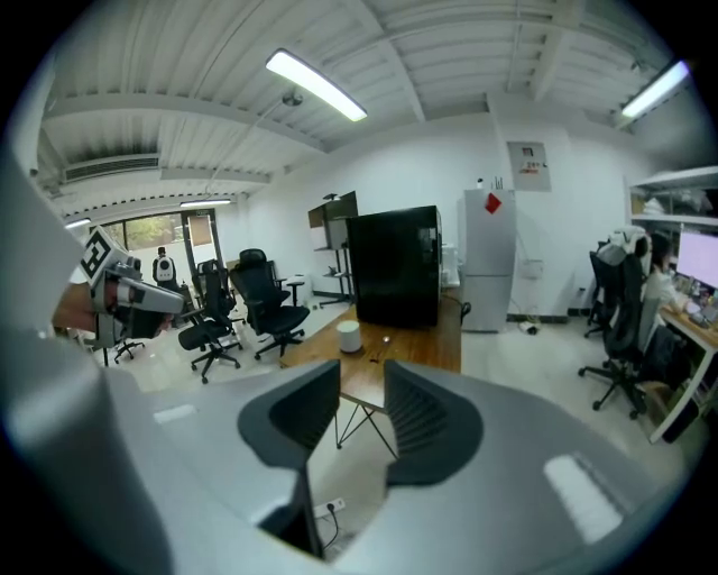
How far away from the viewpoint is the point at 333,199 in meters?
2.325

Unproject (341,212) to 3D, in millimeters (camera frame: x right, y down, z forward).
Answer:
(-264, -955, 2202)

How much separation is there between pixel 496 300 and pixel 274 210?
4.565 metres

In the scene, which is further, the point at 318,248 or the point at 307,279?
the point at 307,279

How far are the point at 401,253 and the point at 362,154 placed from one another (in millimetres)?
2470

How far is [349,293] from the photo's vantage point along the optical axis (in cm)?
282.1

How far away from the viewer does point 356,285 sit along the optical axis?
764mm

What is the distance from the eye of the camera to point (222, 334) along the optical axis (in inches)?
59.58

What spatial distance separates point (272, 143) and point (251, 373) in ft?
10.976

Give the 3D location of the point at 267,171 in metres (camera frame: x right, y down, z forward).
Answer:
(-2.175, -2.593, 3.215)

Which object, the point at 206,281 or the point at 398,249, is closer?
the point at 398,249

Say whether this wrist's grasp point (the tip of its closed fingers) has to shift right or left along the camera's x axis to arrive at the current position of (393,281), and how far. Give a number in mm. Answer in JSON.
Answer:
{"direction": "right", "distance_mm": 138}

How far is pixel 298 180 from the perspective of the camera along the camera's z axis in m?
3.037

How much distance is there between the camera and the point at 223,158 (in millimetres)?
2139

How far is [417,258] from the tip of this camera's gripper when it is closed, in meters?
0.558

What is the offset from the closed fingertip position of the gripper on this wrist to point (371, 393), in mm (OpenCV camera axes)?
(36, 244, 295)

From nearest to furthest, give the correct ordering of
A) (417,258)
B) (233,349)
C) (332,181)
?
1. (417,258)
2. (233,349)
3. (332,181)

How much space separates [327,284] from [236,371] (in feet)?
7.125

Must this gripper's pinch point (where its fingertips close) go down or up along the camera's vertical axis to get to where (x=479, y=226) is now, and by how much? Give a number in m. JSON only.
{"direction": "up", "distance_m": 0.588}

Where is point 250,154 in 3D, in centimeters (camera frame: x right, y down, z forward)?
(-200.5, -233.2, 230.1)

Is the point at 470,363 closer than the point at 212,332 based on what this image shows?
Yes

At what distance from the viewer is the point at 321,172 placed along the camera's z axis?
106.91 inches

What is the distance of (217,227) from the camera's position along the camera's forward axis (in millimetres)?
4021

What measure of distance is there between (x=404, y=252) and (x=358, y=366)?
1.432 ft

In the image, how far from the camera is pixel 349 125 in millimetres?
2050

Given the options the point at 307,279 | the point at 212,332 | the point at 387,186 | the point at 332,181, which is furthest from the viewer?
the point at 307,279

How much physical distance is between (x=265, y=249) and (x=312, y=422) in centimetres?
496.1
